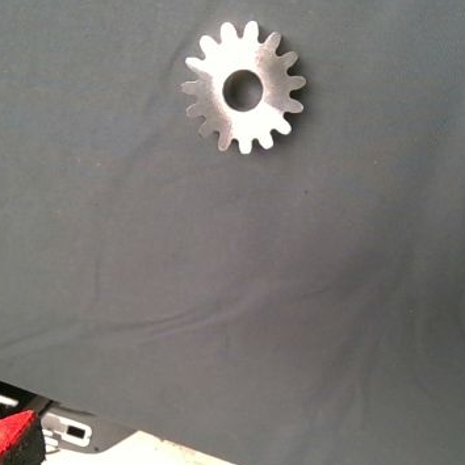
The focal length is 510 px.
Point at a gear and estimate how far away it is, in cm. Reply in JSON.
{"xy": [230, 57], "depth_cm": 19.4}
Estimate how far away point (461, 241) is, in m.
0.25
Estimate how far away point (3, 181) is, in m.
0.26
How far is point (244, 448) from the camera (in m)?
0.33
